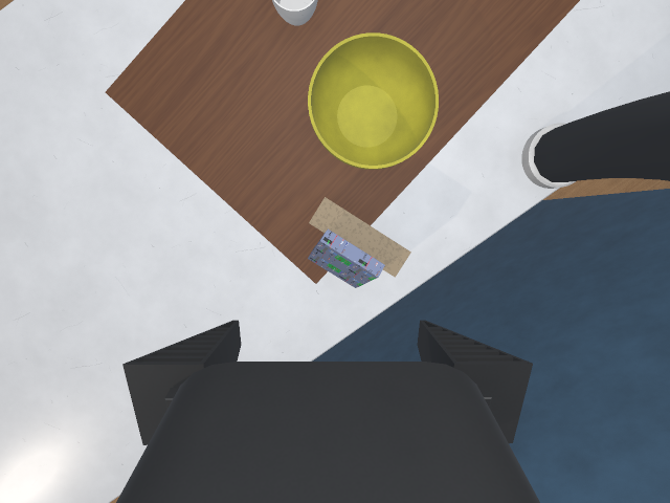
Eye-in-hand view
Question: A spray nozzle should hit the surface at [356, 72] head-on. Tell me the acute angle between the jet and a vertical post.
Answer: 45°

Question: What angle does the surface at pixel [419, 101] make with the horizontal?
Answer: 59°

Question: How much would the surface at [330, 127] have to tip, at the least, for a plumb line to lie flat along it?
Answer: 46°

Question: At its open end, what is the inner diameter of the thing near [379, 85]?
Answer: 6.1 in

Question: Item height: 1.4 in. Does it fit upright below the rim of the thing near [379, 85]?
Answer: yes

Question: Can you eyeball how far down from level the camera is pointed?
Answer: 85°

